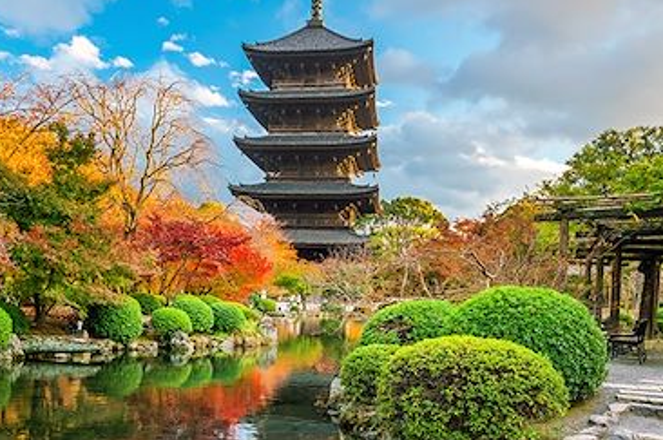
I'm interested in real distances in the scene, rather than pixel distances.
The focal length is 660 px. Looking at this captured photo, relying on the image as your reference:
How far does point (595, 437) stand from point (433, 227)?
1034 inches

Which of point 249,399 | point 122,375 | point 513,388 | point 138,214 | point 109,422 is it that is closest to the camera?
point 513,388

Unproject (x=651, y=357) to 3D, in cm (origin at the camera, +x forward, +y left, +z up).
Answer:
(1472, -702, -309)

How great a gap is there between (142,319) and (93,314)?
1403 millimetres

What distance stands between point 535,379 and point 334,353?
13021 millimetres

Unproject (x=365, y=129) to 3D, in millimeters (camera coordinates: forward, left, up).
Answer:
(36150, -1678, 4543)

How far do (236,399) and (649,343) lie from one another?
39.2 feet

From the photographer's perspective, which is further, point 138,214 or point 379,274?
point 379,274

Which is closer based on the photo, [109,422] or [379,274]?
[109,422]

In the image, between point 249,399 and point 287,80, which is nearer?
point 249,399

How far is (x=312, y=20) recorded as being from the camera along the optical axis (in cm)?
3522

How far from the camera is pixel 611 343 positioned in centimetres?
1426

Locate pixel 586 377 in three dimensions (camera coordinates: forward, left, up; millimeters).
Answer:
(8573, -3286, -2070)

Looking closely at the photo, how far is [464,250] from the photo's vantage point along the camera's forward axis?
18778mm

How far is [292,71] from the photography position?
1273 inches

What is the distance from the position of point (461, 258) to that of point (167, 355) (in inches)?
344

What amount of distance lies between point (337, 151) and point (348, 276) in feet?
18.6

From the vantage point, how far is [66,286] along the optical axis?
16392mm

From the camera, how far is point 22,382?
12067mm

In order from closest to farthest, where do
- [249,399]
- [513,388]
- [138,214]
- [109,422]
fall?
[513,388]
[109,422]
[249,399]
[138,214]

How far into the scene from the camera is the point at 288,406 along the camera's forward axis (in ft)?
35.9

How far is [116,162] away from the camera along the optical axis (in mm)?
22736

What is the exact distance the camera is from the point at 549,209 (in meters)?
13.6
